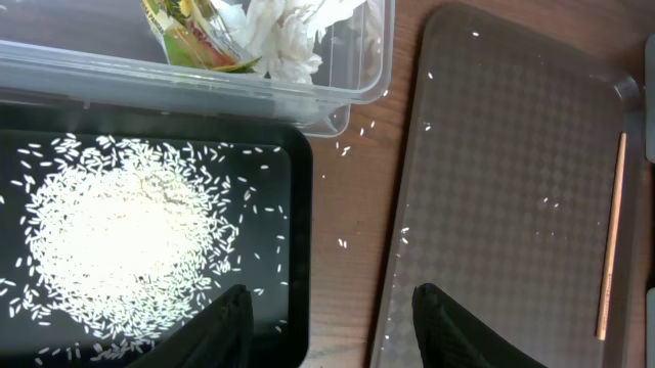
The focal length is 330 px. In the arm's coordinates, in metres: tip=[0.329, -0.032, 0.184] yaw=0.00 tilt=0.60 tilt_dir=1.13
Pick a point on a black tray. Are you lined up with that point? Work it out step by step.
Black tray: at (31, 124)
Where the gripper would land if it went straight down: (263, 242)
Gap right in the image ≈ -0.165 m
Gap up in the image ≈ 0.085 m
Image right, in the arm's axes = (cos(yaw), sin(yaw)) = (cos(0.00), sin(0.00)) = (1.000, 0.000)
Image up, in the arm's axes = (-sin(yaw), cos(yaw)) = (0.000, 1.000)
Move = gap right × image right + gap up × image up = -0.165 × (1.000, 0.000) + 0.085 × (0.000, 1.000) = (-0.165, 0.085) m
New position = tip + move = (0.329, -0.032) + (-0.165, 0.085) = (0.164, 0.053) m
Distance to move = √((-0.165)² + 0.085²) = 0.186 m
Lined up (within 0.02 m)? 0.186 ≥ 0.02, so no
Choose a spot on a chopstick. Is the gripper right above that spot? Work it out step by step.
Chopstick: at (610, 248)
Where the gripper would land if it went straight down: (263, 242)
Gap right in the image ≈ 0.391 m
Gap up in the image ≈ -0.013 m
Image right, in the arm's axes = (cos(yaw), sin(yaw)) = (cos(0.00), sin(0.00)) = (1.000, 0.000)
Image up, in the arm's axes = (-sin(yaw), cos(yaw)) = (0.000, 1.000)
Move = gap right × image right + gap up × image up = 0.391 × (1.000, 0.000) + (-0.013) × (0.000, 1.000) = (0.391, -0.013) m
New position = tip + move = (0.329, -0.032) + (0.391, -0.013) = (0.720, -0.045) m
Distance to move = √(0.391² + (-0.013)²) = 0.391 m
Lined up (within 0.02 m)? 0.391 ≥ 0.02, so no
